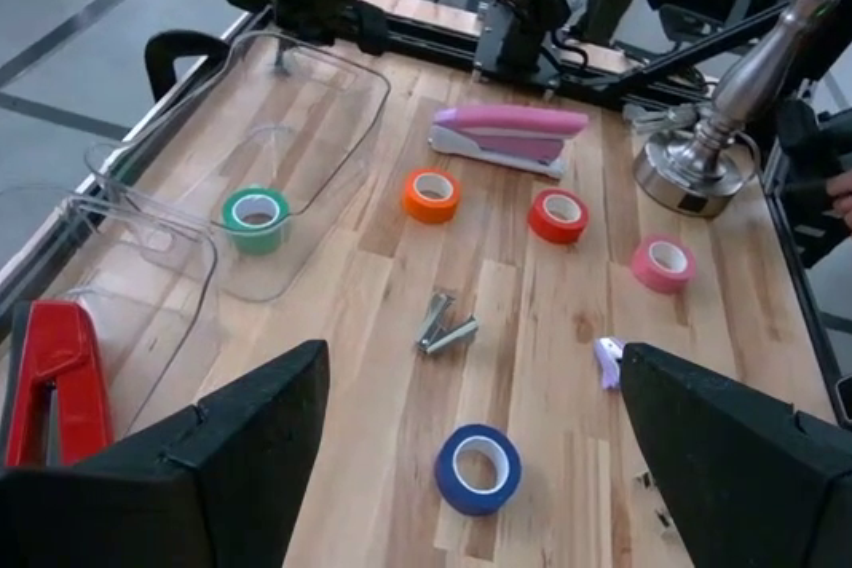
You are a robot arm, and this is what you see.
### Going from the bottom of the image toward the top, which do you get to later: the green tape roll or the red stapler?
the green tape roll

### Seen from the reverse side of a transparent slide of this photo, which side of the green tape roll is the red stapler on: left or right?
right

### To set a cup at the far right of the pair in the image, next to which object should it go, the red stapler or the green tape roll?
the green tape roll

